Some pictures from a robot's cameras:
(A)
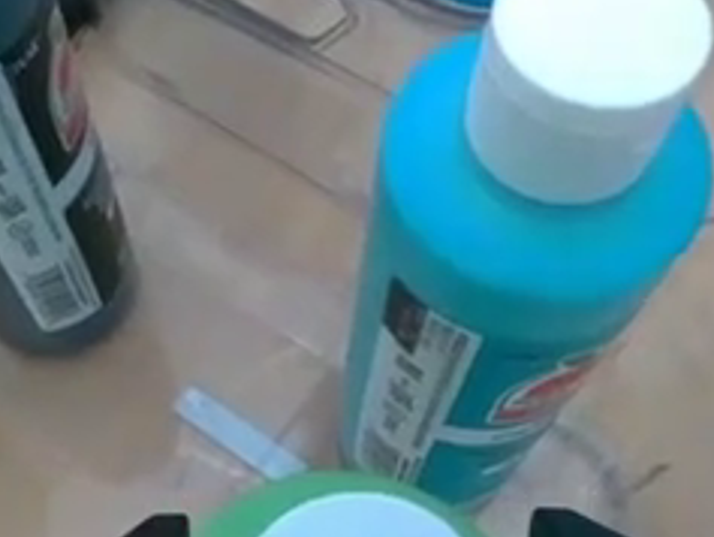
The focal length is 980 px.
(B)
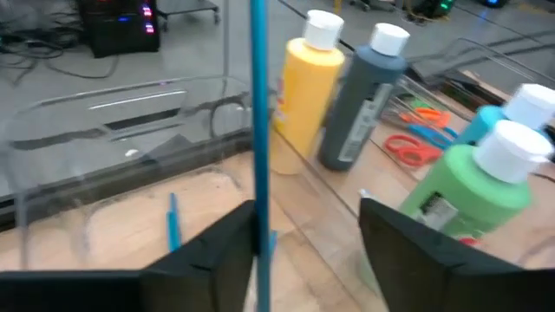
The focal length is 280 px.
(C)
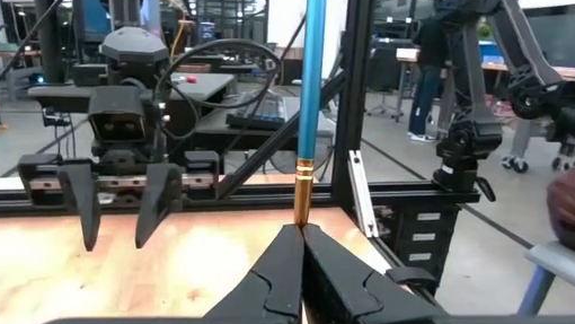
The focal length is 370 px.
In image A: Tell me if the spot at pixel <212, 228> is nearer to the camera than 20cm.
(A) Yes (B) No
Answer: B
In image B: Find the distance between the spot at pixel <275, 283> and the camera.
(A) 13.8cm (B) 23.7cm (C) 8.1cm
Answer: B
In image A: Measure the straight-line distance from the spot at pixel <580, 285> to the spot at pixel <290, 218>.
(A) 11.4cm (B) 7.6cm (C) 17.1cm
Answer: C
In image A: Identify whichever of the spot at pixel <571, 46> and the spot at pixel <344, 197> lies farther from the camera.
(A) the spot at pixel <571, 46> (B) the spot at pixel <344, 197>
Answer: B
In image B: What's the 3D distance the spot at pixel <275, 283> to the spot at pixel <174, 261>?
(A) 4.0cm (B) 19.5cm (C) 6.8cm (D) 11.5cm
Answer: B
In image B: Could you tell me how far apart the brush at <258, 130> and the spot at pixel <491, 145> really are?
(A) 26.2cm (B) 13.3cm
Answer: B
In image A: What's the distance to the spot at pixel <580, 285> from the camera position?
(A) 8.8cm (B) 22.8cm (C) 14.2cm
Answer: C
